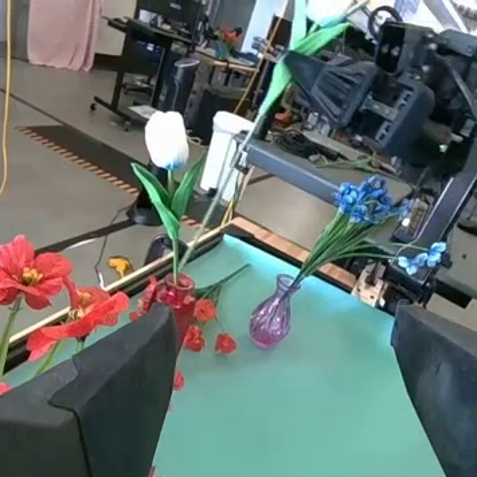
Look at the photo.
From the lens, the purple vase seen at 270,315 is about 25 inches away.
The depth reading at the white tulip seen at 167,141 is 13 inches.
